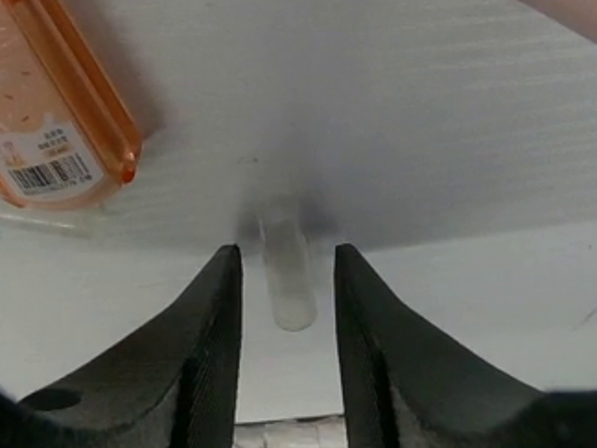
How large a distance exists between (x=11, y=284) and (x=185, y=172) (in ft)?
0.177

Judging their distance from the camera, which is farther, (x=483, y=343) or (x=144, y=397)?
(x=483, y=343)

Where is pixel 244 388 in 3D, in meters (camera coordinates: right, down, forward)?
(-0.014, 0.043, 0.196)

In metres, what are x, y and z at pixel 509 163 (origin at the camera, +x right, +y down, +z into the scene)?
(0.041, -0.012, 0.139)

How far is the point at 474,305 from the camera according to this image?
17.1 cm

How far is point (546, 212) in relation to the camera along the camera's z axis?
149mm

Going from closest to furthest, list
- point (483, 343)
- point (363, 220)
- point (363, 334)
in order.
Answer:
1. point (363, 334)
2. point (363, 220)
3. point (483, 343)

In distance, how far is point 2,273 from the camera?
16.1cm

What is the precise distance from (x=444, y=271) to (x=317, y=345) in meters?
0.039

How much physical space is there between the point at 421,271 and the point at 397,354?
0.072 m

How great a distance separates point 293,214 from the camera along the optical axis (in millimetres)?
148

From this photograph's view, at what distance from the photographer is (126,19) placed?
11.5cm

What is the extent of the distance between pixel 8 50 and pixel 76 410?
0.192 ft

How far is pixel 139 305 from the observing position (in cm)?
16.9

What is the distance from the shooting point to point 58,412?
7.1 cm

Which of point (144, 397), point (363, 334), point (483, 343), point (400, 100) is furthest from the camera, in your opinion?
point (483, 343)

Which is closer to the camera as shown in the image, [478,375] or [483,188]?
[478,375]

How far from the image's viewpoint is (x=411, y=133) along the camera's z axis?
0.437 feet

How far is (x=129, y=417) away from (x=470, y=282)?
0.110m

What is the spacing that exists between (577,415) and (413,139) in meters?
0.103

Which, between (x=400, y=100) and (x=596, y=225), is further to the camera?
(x=596, y=225)

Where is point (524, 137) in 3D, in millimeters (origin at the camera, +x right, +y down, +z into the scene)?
(42, -16, 134)

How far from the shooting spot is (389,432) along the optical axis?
0.073 metres
